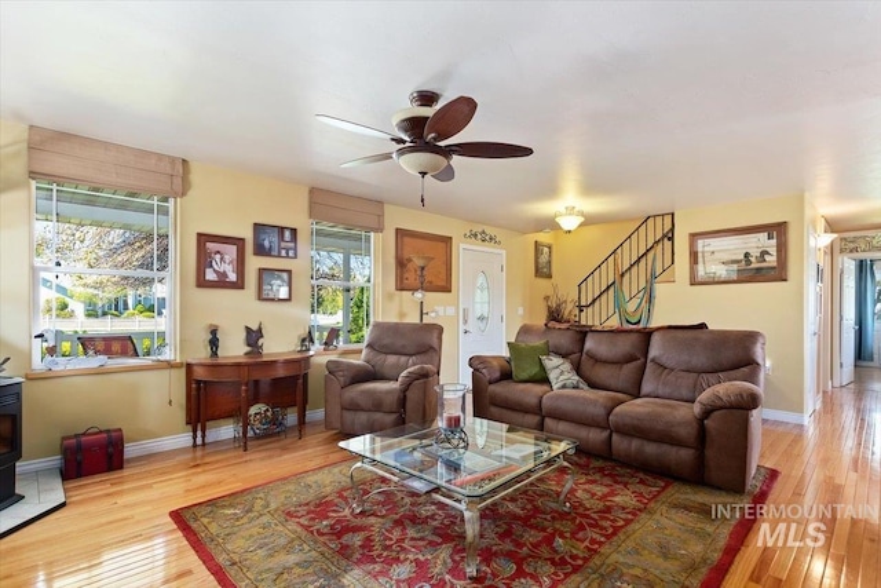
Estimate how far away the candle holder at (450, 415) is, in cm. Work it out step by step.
Edges: (452, 383), (452, 448)
Actual size ≈ 37.6 cm
Size in pixels = 448 - 383 = 65 px
Focal length ≈ 430 px
Distance = focal length * actual size / size in pixels = 430 * 37.6 / 65 = 248.7 cm
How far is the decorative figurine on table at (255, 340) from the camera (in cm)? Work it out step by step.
Edges: (259, 321), (260, 354)
Actual size ≈ 29.7 cm
Size in pixels = sqrt((260 - 259)^2 + (354 - 321)^2) = 33 px
Distance = focal length * actual size / size in pixels = 430 * 29.7 / 33 = 387.0 cm
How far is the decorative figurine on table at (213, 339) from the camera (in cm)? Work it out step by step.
Edges: (213, 324), (213, 358)
Actual size ≈ 28.7 cm
Size in pixels = 358 - 324 = 34 px
Distance = focal length * actual size / size in pixels = 430 * 28.7 / 34 = 363.0 cm
